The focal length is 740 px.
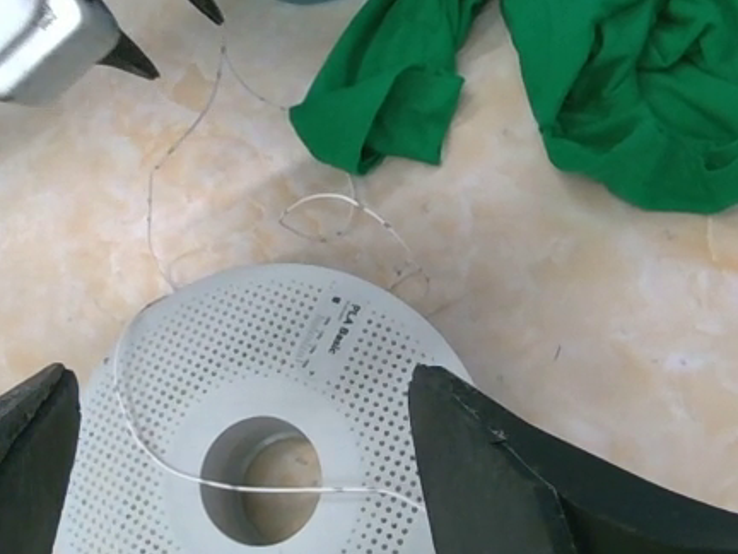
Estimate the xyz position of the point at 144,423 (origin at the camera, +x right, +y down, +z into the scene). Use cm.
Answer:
(-10.4, 6.7, 33.0)

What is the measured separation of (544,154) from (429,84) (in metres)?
0.074

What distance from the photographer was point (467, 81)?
1.464ft

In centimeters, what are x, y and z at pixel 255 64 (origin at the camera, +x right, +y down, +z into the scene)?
(-7.5, -13.9, 47.6)

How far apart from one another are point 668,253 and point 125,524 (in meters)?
0.294

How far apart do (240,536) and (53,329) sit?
0.637ft

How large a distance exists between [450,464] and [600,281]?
290 mm

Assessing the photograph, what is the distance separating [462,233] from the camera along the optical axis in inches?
16.27

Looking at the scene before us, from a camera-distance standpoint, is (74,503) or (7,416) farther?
(74,503)

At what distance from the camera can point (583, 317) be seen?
0.388 metres

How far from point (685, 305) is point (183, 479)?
254 mm

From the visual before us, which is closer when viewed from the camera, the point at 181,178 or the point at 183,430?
the point at 183,430

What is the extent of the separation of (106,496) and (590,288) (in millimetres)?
257

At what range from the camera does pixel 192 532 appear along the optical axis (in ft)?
1.016

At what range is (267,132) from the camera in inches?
17.94

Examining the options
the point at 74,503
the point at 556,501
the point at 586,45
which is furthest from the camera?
the point at 586,45

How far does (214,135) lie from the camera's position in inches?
18.18

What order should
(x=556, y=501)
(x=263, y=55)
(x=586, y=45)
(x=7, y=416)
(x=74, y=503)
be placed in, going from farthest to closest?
(x=263, y=55) → (x=586, y=45) → (x=74, y=503) → (x=7, y=416) → (x=556, y=501)

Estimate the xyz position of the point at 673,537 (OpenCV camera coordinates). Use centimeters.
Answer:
(2.6, 2.3, 6.8)

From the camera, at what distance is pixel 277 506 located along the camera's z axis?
1.174 feet

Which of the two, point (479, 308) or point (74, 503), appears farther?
point (479, 308)

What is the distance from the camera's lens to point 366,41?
1.445 ft

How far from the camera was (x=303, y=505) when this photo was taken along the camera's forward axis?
0.363 m
